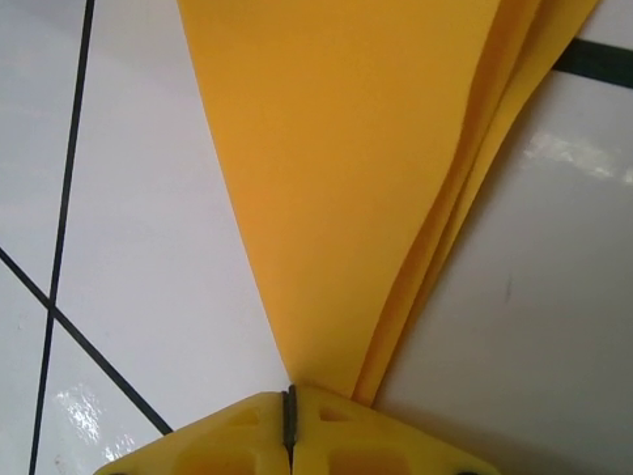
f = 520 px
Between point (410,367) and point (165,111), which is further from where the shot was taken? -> Point (165,111).
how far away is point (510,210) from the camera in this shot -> About 0.070 m.
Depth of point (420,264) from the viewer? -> About 0.075 m.
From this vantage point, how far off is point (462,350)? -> About 0.076 m.
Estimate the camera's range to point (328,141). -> About 0.080 m.
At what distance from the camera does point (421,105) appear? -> About 0.070 m.
